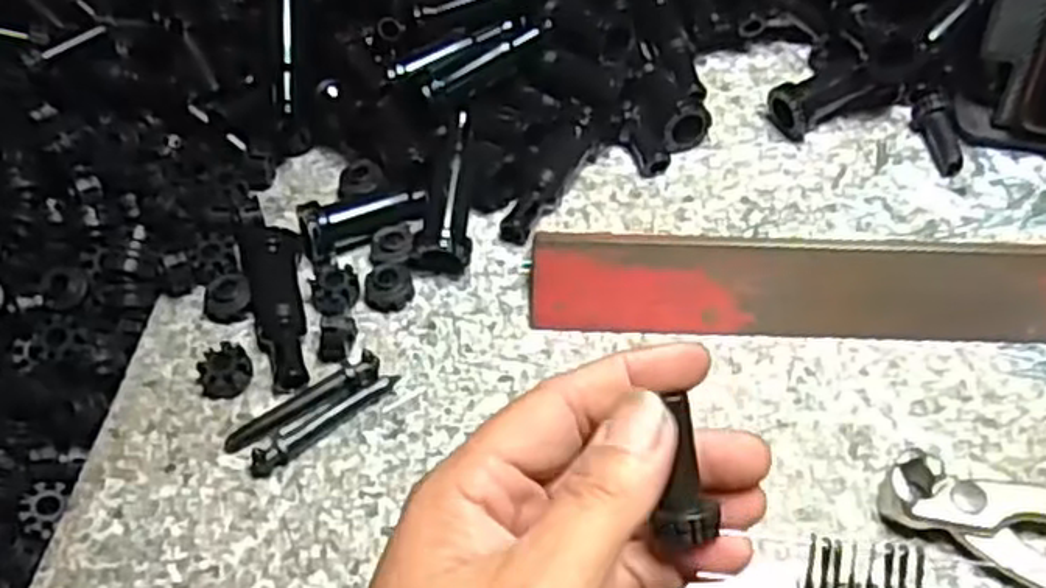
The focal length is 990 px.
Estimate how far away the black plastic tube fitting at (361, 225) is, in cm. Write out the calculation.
Opposite edges: (301, 234), (424, 213)
Real span ≈ 5.1 cm
Span in pixels = √((424 - 301)² + (234 - 213)²) = 125 px
Distance from the camera = focal length · real span / span in pixels = 990 · 5.1 / 125 = 40.4 cm
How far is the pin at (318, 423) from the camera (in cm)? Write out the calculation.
Opposite edges: (249, 472), (398, 375)
Real span ≈ 6.5 cm
Span in pixels = √((398 - 249)² + (472 - 375)²) = 178 px
Distance from the camera = focal length · real span / span in pixels = 990 · 6.5 / 178 = 36.2 cm
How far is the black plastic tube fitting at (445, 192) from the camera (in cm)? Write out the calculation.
Opposite edges: (468, 110), (430, 272)
Real span ≈ 6.9 cm
Span in pixels = √((468 - 430)² + (272 - 110)²) = 166 px
Distance from the camera = focal length · real span / span in pixels = 990 · 6.9 / 166 = 41.2 cm
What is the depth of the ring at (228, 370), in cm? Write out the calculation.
Opposite edges: (224, 341), (224, 399)
Real span ≈ 2.2 cm
Span in pixels = 399 - 341 = 58 px
Distance from the camera = focal length · real span / span in pixels = 990 · 2.2 / 58 = 37.6 cm
